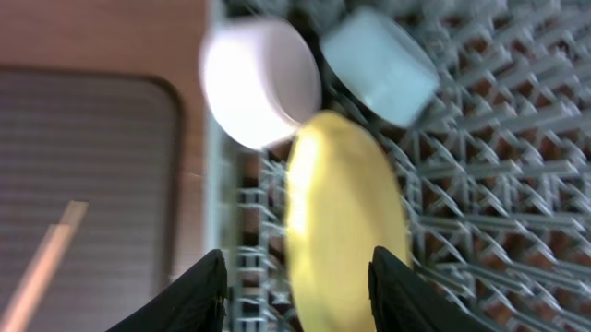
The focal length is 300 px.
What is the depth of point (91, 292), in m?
0.32
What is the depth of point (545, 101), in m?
0.36
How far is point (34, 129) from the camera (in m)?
0.33
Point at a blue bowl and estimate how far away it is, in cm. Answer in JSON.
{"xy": [379, 64], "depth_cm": 28.0}
